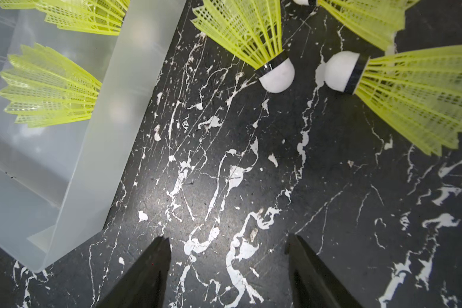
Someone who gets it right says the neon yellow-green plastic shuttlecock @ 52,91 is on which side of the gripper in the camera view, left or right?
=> left
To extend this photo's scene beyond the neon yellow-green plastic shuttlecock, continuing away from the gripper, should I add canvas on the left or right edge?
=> left
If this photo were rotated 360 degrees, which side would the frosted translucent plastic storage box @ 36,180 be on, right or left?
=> left
